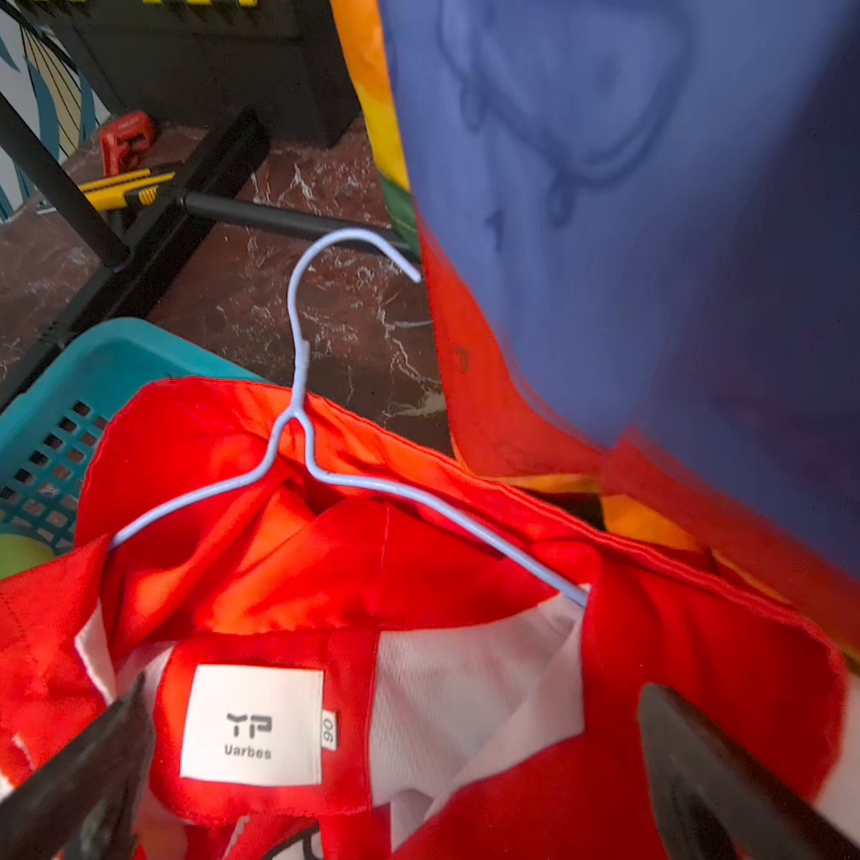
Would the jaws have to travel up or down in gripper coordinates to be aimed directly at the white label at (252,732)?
down
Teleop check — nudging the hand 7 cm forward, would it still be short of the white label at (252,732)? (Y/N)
N
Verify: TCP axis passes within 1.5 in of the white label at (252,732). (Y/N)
N
